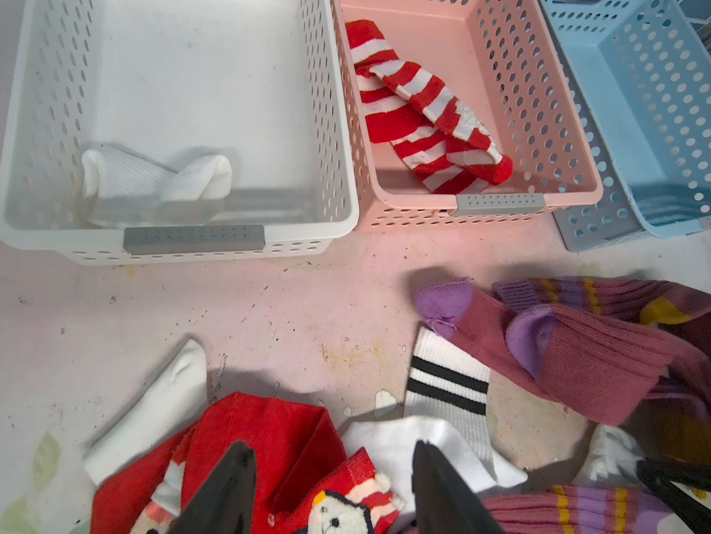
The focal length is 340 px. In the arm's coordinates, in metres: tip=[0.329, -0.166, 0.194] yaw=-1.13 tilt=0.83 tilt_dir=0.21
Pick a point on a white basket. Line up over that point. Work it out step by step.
White basket: pixel (175, 242)
Where the gripper would land: (281, 405)
Error right in the picture ≈ -0.072 m
Error up in the picture ≈ 0.089 m
Picture right, in the arm's axes = (cos(yaw), sin(yaw)) = (cos(-1.13), sin(-1.13)) = (0.427, -0.904)
Picture up, in the arm's axes = (-sin(yaw), cos(yaw)) = (0.904, 0.427)
Move = error right * picture right + error up * picture up = -0.072 * (0.427, -0.904) + 0.089 * (0.904, 0.427) = (0.050, 0.103) m
Target = tip + move = (0.329, -0.166) + (0.050, 0.103) = (0.379, -0.063) m
Distance to move = sqrt(0.050^2 + 0.103^2) = 0.114 m
Lined up to begin with (within 0.02 m)? 0.114 >= 0.02, so no
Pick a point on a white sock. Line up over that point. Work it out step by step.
White sock: pixel (155, 182)
Where the gripper would land: (281, 405)
Error right in the picture ≈ -0.109 m
Error up in the picture ≈ 0.159 m
Picture right, in the arm's axes = (cos(yaw), sin(yaw)) = (cos(-1.13), sin(-1.13)) = (0.427, -0.904)
Picture up, in the arm's axes = (-sin(yaw), cos(yaw)) = (0.904, 0.427)
Move = error right * picture right + error up * picture up = -0.109 * (0.427, -0.904) + 0.159 * (0.904, 0.427) = (0.097, 0.166) m
Target = tip + move = (0.329, -0.166) + (0.097, 0.166) = (0.426, 0.000) m
Distance to move = sqrt(0.097^2 + 0.166^2) = 0.192 m
Lined up to begin with (within 0.02 m)? 0.192 >= 0.02, so no
